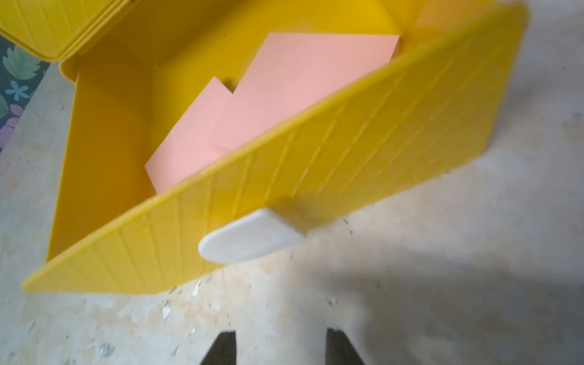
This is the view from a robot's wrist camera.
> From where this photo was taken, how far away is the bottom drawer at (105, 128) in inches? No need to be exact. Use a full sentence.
The bottom drawer at (105, 128) is at a depth of 7 inches.
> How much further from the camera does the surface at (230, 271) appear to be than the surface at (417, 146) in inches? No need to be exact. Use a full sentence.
The range offset of the surface at (230, 271) beyond the surface at (417, 146) is 2 inches.
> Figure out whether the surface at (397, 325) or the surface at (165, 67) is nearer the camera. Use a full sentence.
Looking at the surface at (165, 67) and the surface at (397, 325), what sits nearer the lens is the surface at (397, 325).
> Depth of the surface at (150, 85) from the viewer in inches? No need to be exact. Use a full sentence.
From the viewpoint of this photo, the surface at (150, 85) is 9 inches away.
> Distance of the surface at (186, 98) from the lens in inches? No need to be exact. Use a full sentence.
The depth of the surface at (186, 98) is 8 inches.
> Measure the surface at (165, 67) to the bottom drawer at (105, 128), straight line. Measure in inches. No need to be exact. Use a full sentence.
Measured in 3D, the distance from the surface at (165, 67) to the bottom drawer at (105, 128) is 4 inches.
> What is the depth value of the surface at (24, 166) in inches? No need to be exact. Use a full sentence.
The surface at (24, 166) has a depth from the camera of 14 inches.
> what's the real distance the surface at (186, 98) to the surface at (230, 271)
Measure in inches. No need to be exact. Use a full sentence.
The estimated distance from the surface at (230, 271) to the surface at (186, 98) is 5 inches.
